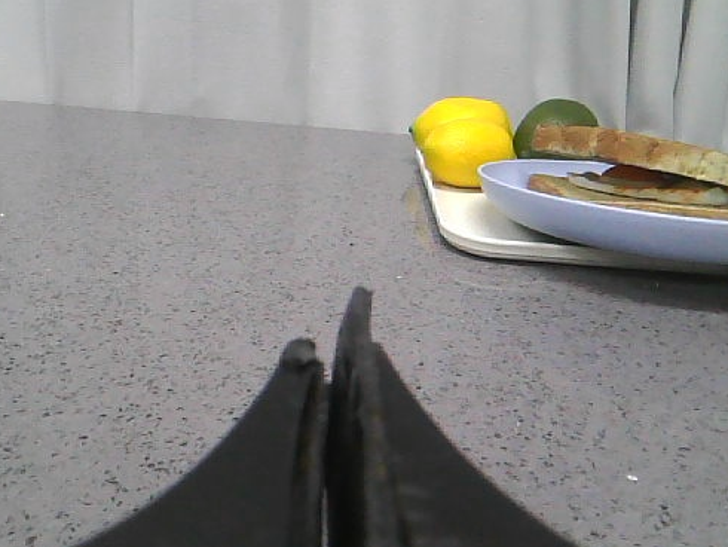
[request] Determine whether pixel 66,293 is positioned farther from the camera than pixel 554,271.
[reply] No
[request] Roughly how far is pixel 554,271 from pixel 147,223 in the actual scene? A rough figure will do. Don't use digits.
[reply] Two hundred fifty-eight millimetres
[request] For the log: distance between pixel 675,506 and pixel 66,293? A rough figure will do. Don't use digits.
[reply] Two hundred eighty-five millimetres
